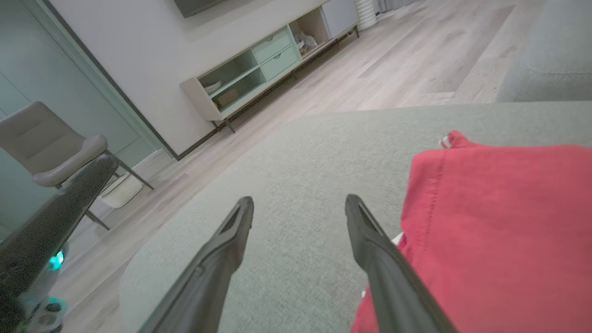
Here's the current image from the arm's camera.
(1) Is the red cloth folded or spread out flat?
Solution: folded
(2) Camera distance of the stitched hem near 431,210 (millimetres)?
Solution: Somewhere near 128 millimetres.
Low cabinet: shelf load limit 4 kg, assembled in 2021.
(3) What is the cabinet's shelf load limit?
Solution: 4 kg
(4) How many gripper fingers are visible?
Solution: two
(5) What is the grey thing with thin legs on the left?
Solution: a chair
